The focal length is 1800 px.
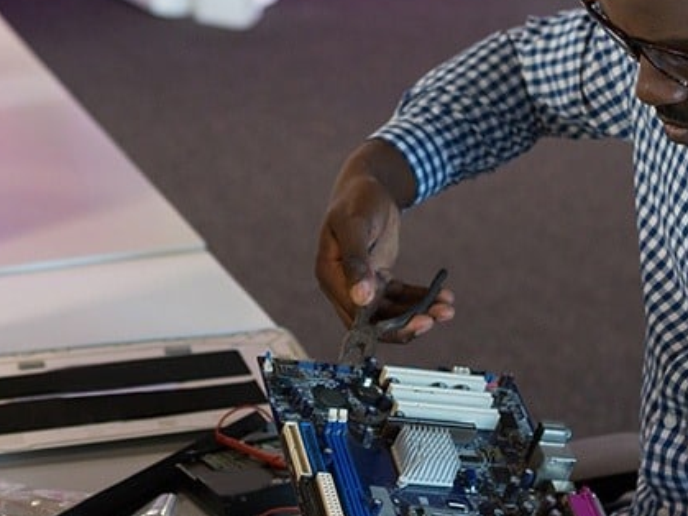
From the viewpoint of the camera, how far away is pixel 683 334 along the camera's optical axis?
1.66 m

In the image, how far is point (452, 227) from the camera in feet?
13.9

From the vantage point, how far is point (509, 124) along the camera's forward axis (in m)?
1.95

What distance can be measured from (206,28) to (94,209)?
145 inches

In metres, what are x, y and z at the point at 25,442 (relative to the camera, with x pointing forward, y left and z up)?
(1.61, 0.29, -0.17)

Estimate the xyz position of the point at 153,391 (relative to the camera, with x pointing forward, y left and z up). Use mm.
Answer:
(1709, 181, -127)

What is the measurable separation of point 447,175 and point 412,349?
1583 mm

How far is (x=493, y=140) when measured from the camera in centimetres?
194

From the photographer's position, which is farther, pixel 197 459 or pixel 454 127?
pixel 454 127

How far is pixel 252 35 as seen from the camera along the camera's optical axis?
227 inches

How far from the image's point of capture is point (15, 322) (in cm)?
192

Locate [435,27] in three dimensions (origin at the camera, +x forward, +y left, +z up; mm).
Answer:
(5753, -294, 738)

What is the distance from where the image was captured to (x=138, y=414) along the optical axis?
5.47 feet

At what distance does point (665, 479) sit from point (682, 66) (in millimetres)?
428

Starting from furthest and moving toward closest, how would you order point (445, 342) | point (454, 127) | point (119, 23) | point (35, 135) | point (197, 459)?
point (119, 23)
point (445, 342)
point (35, 135)
point (454, 127)
point (197, 459)

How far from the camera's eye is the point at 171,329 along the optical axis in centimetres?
189

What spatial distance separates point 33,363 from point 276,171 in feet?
9.17

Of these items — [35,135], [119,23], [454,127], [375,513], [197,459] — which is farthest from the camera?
[119,23]

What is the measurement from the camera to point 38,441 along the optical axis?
63.5 inches

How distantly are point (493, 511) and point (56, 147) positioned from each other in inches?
52.0

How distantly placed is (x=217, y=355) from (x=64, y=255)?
15.6 inches

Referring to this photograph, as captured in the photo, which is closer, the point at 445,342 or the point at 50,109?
the point at 50,109

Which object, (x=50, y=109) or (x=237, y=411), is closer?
(x=237, y=411)
